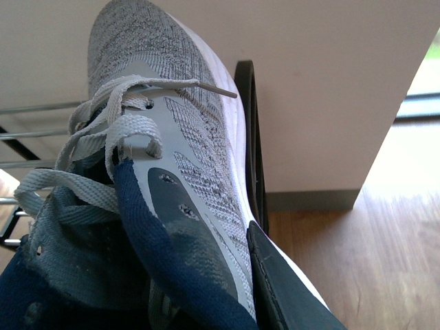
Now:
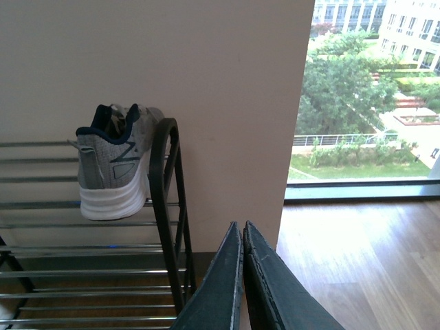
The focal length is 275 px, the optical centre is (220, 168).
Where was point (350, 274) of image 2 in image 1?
out of view
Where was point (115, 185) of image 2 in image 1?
hidden
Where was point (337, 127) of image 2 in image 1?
out of view
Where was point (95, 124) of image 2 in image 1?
hidden
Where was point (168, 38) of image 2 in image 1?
out of view
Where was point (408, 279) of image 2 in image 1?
out of view
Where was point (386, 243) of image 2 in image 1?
out of view
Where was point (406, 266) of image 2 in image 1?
out of view
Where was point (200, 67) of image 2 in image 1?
out of view
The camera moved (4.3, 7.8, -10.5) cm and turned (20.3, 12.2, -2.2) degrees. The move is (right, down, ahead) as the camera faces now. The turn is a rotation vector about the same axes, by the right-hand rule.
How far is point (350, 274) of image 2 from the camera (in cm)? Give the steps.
In image 1: out of view, so can't triangulate
Estimated depth ≈ 91.6 cm
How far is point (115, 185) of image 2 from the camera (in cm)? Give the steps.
In image 1: hidden, so can't triangulate
Estimated depth ≈ 31.1 cm
